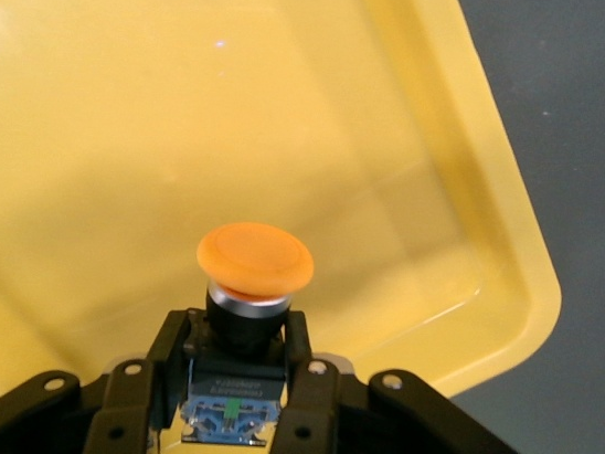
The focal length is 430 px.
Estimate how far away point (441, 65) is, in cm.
16.3
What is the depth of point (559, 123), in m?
0.201
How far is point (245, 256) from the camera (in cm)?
14.0
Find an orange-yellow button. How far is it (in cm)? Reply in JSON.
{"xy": [255, 260], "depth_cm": 13.9}
